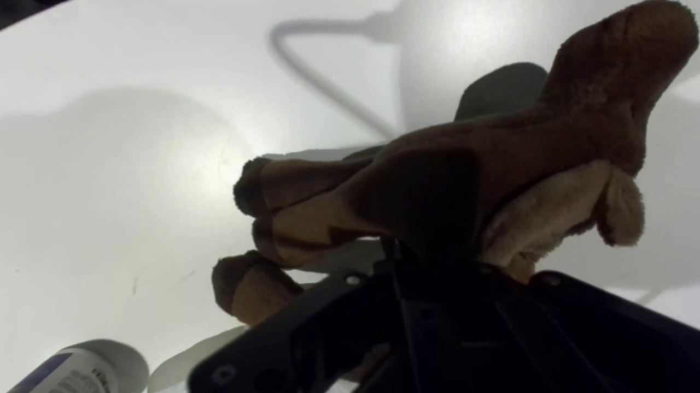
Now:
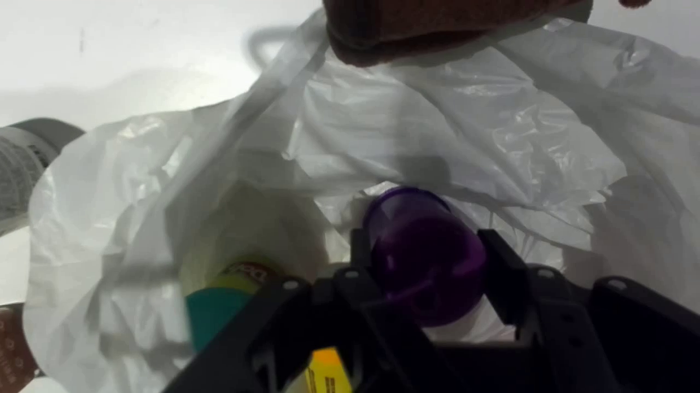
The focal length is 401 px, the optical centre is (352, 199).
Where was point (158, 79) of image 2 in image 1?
[192, 311]
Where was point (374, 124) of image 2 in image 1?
hidden
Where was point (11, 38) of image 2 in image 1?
[80, 285]
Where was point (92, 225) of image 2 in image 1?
out of view
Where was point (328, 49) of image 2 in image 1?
hidden
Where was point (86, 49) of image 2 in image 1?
[138, 291]
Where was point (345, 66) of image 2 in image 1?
hidden
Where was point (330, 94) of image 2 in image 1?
hidden
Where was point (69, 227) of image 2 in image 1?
out of view
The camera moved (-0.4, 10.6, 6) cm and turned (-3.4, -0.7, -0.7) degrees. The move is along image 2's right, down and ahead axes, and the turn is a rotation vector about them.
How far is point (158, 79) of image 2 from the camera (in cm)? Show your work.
Match in image 1: (192, 311)
Lens distortion: small
With the camera's turn undone = (192, 311) rotated by (3.4, 0.7, 0.7) degrees = (199, 283)
Shift in y = 283 - 79 = 204 px
Pixels from centre = 283 - 199 = 84 px
Depth = (focal length * move down - pixels from centre * move ahead) / shift = (401 * 10.6 - 84 * 6) / 204 = (4250.6 - 504) / 204 = 3746.6 / 204 = 18.4 cm
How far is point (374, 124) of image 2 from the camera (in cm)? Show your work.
Match in image 1: hidden, so can't triangulate
Estimated depth ~ 18.8 cm
